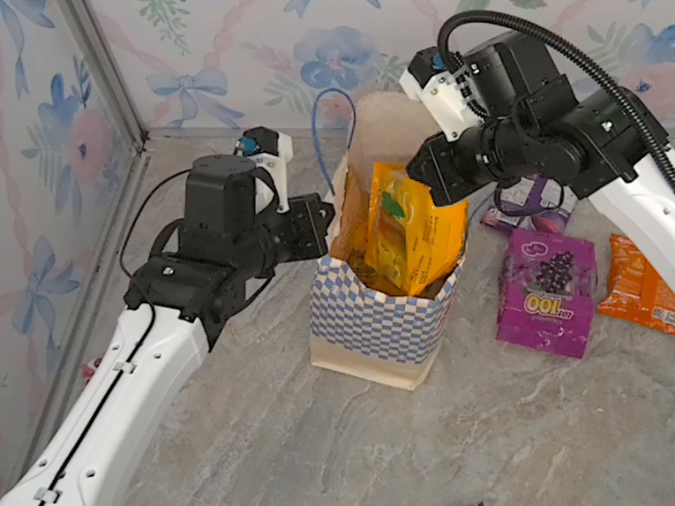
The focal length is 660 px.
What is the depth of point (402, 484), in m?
0.841
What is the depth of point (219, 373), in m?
0.934
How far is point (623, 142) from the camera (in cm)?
50.3
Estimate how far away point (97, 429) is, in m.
0.452
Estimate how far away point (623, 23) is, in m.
1.099
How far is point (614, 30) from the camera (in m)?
1.105
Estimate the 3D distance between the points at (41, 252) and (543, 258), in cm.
73.8
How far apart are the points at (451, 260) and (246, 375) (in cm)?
38.6
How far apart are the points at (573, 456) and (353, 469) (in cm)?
28.7
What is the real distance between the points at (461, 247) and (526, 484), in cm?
33.6
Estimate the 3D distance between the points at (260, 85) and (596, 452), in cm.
81.4
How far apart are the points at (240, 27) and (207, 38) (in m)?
0.060
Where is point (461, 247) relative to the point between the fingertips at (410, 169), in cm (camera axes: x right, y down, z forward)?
5.7, 8.7, 0.6
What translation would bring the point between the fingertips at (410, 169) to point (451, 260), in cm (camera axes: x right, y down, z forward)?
4.5, 10.1, 0.1
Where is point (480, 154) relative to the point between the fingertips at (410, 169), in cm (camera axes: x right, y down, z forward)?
6.5, -0.8, -12.3
